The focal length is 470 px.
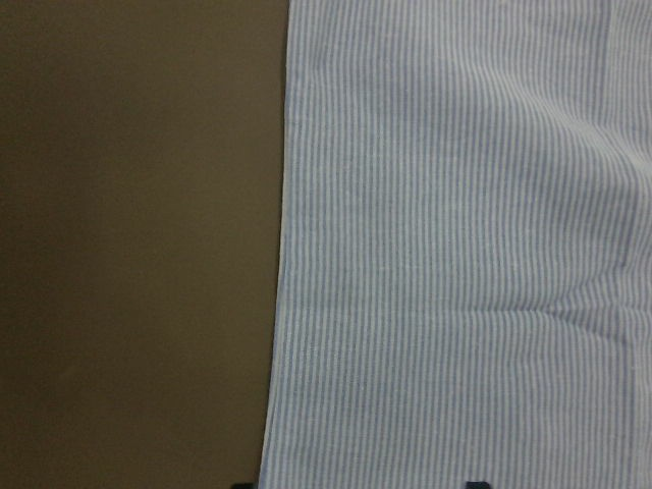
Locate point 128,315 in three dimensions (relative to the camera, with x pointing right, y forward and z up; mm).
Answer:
(-71, 170, -24)

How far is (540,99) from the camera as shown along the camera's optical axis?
0.618ft

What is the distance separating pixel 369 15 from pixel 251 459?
0.173 m

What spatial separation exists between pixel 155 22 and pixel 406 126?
10.4cm

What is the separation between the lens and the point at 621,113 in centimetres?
19.3

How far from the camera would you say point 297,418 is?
0.170 m

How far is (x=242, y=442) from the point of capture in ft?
0.553

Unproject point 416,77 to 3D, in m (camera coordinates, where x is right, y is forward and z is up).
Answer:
(0.035, 0.184, 0.066)

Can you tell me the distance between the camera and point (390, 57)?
185 mm

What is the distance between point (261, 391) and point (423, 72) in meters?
0.135

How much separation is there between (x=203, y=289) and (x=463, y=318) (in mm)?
97

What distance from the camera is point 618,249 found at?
18.3 centimetres

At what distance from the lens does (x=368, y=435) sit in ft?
0.564

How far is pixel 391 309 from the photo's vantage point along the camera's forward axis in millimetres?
178

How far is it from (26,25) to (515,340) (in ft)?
0.717

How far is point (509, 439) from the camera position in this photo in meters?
0.174

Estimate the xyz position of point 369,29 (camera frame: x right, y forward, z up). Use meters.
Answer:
(0.017, 0.186, 0.086)

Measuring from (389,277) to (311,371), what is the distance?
0.045 metres
